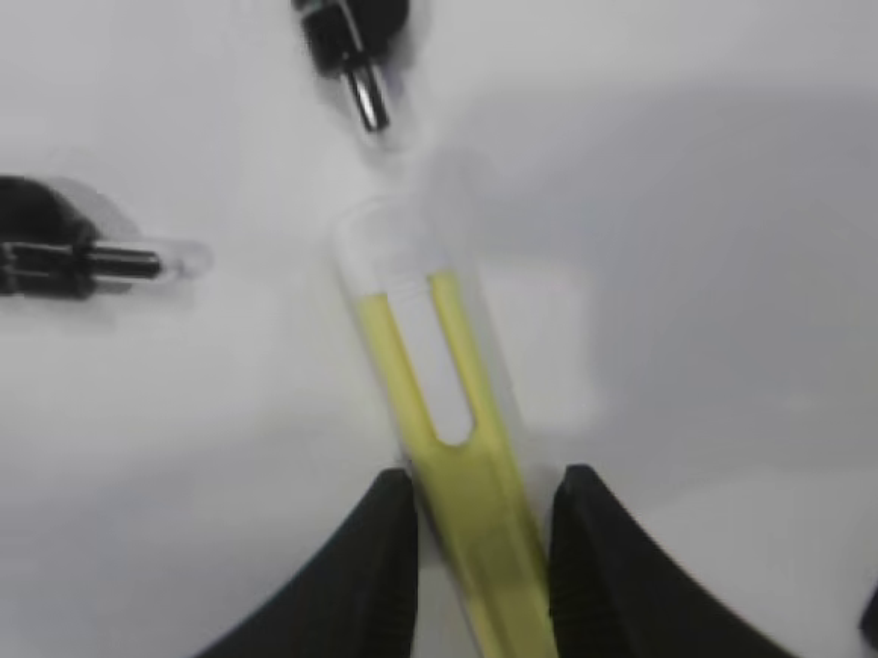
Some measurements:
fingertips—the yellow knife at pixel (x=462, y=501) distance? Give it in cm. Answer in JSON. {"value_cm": 0.4}
